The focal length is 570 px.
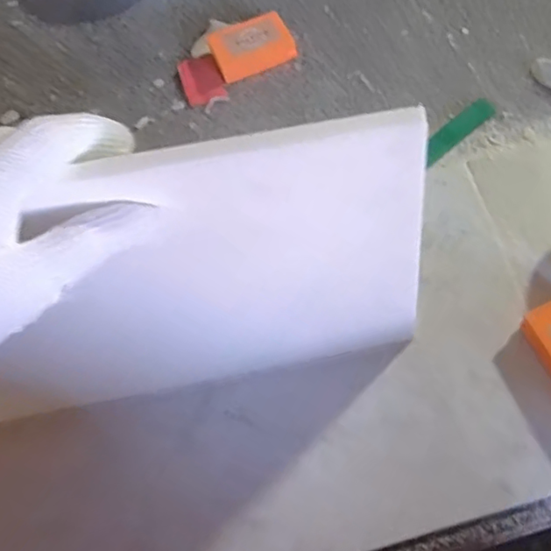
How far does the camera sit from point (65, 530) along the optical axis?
20.27 inches

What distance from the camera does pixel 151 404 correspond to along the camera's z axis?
0.53 meters

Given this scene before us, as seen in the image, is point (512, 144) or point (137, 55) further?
point (137, 55)

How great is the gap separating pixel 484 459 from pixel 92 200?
35.6 cm

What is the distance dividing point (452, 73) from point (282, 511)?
0.48 meters

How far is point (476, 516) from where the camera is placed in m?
0.45

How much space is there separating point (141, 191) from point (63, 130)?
0.131 ft

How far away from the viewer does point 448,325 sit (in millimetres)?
499

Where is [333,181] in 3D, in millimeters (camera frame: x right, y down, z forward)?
(27, -44, 262)

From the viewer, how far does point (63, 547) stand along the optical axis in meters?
0.51

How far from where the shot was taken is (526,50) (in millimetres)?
620

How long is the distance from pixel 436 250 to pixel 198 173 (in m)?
0.33

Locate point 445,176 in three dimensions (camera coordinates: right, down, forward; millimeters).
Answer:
(173, -100, 556)

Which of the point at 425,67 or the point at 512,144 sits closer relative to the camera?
the point at 512,144

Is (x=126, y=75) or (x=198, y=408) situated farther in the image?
(x=126, y=75)

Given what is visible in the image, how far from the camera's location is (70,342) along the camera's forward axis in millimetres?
440

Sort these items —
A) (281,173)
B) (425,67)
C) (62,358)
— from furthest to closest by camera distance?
(425,67)
(62,358)
(281,173)

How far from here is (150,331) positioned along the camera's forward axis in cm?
42.5

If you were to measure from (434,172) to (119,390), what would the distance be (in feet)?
1.13

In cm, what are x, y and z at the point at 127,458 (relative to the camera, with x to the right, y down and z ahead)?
(-11.3, 14.2, 52.4)

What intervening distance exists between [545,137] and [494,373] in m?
0.26

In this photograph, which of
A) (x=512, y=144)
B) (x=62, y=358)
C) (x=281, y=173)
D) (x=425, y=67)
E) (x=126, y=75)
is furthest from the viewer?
(x=126, y=75)

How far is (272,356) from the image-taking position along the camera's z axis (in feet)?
1.58
